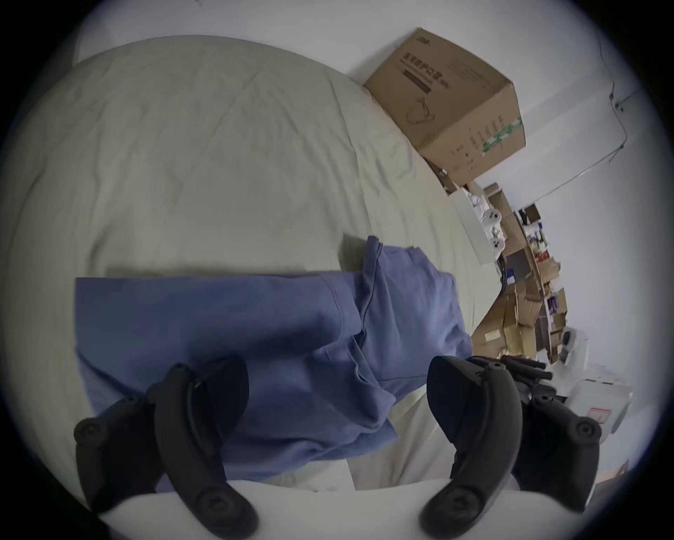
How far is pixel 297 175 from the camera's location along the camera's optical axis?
22.1cm

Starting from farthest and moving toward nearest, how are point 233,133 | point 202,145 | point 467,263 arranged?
point 467,263 → point 233,133 → point 202,145

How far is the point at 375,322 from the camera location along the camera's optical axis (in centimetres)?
17.6

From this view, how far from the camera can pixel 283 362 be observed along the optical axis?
12.7 centimetres

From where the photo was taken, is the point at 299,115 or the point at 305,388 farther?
the point at 299,115

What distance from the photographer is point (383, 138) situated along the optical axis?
0.455 metres

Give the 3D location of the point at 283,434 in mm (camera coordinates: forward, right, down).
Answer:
(103, -37, 112)

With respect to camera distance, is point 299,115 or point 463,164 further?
point 463,164

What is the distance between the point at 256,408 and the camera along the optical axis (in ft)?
0.352

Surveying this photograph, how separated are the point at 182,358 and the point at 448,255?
47.1cm

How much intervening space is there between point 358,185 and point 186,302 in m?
0.270

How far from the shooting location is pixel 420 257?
0.284m

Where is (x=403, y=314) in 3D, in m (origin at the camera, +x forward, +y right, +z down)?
(0.207, 0.072, 0.047)

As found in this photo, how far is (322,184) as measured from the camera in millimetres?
241

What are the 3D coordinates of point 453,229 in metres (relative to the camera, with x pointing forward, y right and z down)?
(0.496, 0.326, -0.117)

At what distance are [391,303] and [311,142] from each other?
256mm

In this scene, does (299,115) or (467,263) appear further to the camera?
(467,263)

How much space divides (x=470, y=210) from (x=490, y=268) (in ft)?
0.889

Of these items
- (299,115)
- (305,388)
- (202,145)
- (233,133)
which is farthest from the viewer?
(299,115)

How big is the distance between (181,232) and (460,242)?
606 millimetres

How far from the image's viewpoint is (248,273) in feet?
0.505

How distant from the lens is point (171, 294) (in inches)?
3.60

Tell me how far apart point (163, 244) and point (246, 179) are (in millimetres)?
106
